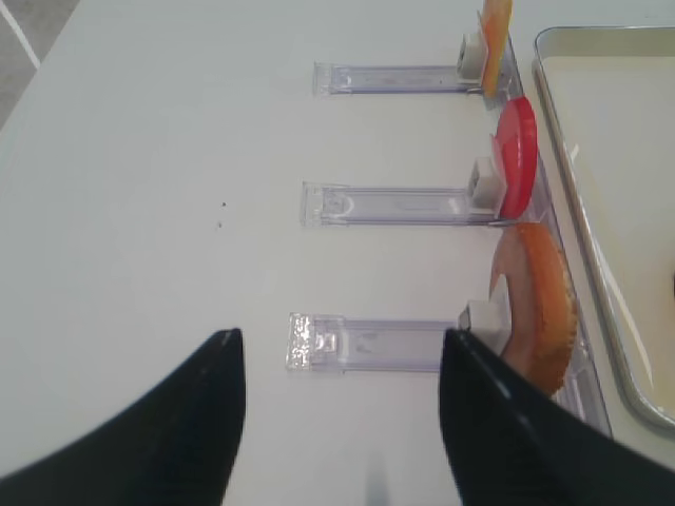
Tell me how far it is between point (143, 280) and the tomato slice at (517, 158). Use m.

Just about 0.268 m.

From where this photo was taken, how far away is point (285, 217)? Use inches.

That's 15.6 in.

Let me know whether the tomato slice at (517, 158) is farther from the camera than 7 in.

Yes.

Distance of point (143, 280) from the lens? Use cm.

Depth: 36.8 cm.

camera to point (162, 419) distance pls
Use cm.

Point (162, 419) sits about 7.9 cm away.

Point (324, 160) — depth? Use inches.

Approximately 16.9 in.

